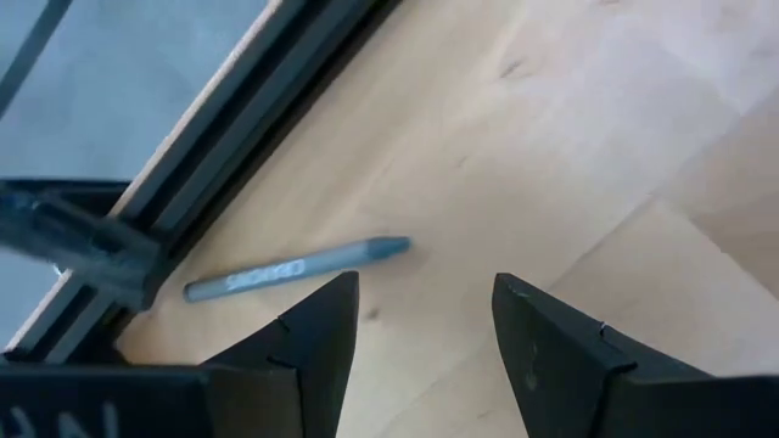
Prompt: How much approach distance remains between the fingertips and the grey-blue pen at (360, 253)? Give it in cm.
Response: about 2.6 cm

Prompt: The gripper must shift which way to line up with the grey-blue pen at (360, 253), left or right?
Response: left

